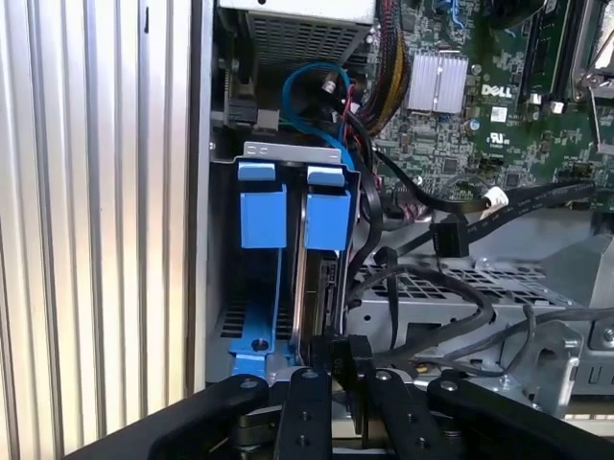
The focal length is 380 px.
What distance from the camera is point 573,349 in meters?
0.20

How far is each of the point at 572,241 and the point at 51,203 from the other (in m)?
0.47

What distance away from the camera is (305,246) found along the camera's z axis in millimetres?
180

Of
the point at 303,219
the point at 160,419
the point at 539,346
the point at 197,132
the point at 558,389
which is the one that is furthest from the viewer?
the point at 539,346

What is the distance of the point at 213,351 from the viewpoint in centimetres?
21.6

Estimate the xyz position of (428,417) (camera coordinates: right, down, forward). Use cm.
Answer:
(2.8, 4.3, 8.8)

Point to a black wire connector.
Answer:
(342, 350)

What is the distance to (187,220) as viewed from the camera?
0.33m

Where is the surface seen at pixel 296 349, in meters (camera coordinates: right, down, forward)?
(-0.006, 0.061, 0.201)

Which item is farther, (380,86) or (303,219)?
(380,86)

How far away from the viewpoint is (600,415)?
0.924 ft

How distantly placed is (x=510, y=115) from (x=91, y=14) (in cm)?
34.3

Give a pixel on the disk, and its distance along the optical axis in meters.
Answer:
[323, 280], 0.190 meters

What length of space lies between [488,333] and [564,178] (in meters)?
0.17

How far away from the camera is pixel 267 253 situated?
1.058ft

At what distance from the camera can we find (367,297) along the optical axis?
254 millimetres

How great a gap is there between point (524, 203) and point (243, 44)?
0.868ft

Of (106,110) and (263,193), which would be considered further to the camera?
(106,110)

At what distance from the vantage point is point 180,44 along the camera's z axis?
0.30m
